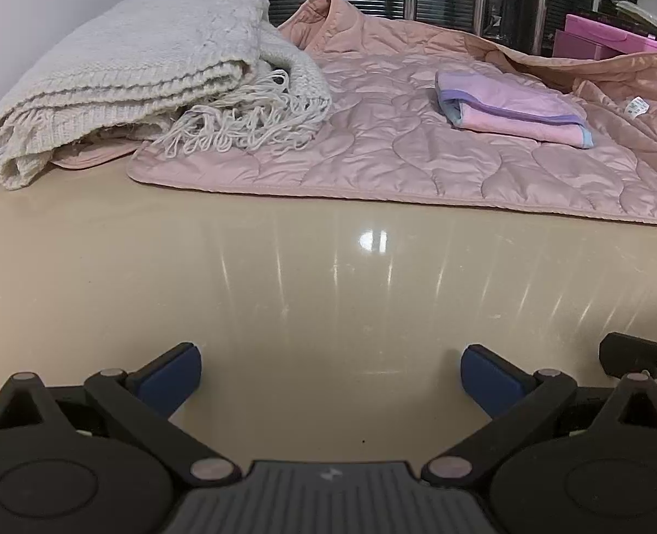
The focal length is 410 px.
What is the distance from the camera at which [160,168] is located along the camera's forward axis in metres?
0.279

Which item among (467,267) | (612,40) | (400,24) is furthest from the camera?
(400,24)

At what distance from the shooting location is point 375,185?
0.850ft

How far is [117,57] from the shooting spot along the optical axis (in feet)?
0.951

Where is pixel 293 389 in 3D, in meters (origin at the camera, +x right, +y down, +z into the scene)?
(-0.013, 0.047, 0.152)

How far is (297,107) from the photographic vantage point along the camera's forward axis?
30.6 centimetres

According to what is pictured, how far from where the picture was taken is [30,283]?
0.194 metres

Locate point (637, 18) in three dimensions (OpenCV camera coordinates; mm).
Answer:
(587, -464, 495)

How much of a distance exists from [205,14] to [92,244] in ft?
0.859

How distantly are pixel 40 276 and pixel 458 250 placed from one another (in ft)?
0.800

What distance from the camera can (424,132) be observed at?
329mm

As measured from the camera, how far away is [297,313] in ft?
0.600

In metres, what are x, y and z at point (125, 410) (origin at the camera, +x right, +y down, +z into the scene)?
(-0.043, 0.031, 0.075)

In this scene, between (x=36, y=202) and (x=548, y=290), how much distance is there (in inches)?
14.35

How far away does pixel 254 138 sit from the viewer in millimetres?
291

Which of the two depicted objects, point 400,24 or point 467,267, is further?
point 400,24

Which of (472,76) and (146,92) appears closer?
(146,92)

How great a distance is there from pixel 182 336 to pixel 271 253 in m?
0.069

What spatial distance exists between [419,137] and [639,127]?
10.96 inches

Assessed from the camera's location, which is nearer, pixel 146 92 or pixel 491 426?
pixel 491 426

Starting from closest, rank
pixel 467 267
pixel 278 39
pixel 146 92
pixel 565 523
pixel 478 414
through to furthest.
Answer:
pixel 565 523
pixel 478 414
pixel 467 267
pixel 146 92
pixel 278 39

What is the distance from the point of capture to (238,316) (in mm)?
181

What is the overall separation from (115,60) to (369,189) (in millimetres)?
251
